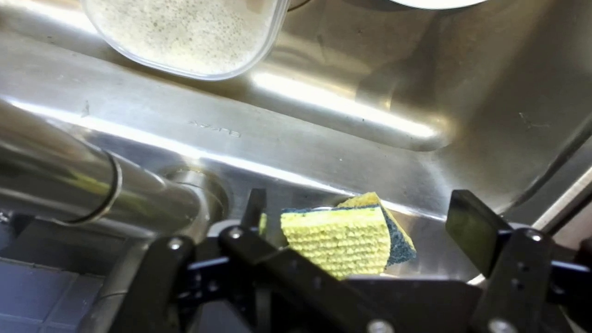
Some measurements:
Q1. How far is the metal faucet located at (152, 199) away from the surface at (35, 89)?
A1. about 14.4 cm

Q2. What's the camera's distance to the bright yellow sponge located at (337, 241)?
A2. about 22.3 cm

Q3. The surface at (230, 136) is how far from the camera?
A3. about 25.8 cm

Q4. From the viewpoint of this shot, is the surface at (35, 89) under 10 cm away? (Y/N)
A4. N

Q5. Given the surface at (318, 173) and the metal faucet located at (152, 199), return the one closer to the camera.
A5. the metal faucet located at (152, 199)

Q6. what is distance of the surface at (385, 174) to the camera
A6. about 29.0 cm

